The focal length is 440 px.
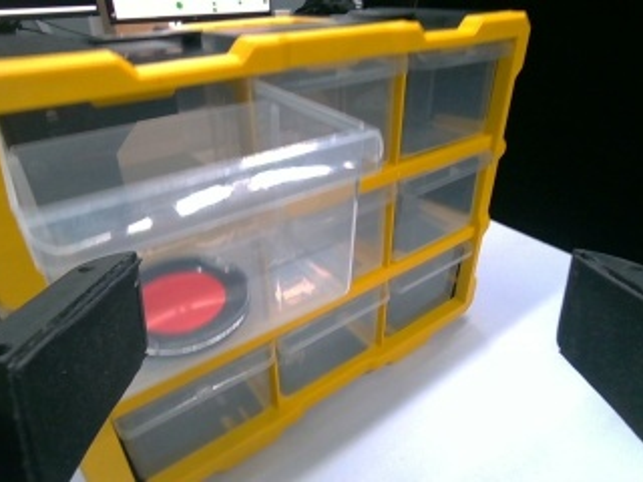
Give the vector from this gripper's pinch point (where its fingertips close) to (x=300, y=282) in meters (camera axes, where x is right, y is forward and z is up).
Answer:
(-0.015, 0.072, -0.010)

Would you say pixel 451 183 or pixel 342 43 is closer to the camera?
pixel 342 43

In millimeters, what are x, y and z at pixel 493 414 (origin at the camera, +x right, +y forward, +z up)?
(155, 398, -157)

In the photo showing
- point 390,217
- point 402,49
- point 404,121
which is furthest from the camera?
point 390,217

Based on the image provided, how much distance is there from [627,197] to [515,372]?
742 millimetres

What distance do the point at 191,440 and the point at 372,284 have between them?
19.1 cm

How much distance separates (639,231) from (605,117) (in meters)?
0.26

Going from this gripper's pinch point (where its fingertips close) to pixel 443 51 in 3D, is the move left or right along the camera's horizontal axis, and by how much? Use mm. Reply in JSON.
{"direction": "right", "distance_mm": 79}

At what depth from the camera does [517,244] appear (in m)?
0.64

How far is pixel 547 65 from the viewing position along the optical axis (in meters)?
1.00

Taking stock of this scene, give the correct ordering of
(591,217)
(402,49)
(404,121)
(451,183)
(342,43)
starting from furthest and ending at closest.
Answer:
(591,217) → (451,183) → (404,121) → (402,49) → (342,43)

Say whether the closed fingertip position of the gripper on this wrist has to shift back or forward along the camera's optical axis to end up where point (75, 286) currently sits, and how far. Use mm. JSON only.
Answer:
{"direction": "back", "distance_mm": 38}

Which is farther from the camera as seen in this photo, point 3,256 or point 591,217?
point 591,217

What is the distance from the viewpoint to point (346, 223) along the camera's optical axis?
0.18 m

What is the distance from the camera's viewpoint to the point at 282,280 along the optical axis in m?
0.18

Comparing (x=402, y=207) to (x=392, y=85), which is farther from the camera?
(x=402, y=207)

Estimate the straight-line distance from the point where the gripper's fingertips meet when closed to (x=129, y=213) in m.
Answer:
0.06

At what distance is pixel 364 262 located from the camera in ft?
1.21

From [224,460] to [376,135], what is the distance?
29.6cm

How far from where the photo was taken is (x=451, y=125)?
1.215 ft

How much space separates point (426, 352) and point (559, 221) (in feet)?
2.62

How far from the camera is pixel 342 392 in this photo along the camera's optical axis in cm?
41.8

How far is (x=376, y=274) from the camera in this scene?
38.0 cm

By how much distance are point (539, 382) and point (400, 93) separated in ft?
1.02

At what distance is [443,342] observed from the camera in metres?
0.47

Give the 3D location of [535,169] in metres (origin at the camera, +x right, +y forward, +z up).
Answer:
(0.536, 1.109, 0.179)

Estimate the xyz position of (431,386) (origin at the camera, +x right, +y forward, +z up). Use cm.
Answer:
(10.5, 42.5, -14.1)
